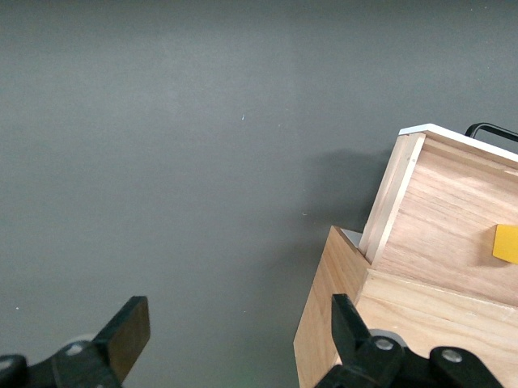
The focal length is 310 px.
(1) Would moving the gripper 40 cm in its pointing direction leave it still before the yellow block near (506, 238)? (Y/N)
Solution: N
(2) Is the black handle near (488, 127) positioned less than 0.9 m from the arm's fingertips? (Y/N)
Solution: Y
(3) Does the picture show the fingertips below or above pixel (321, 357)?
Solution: The fingertips appear above pixel (321, 357) in the picture.
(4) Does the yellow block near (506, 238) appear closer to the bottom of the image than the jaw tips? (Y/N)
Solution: N.
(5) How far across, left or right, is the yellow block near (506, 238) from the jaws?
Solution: It comes to 35.2 cm right.
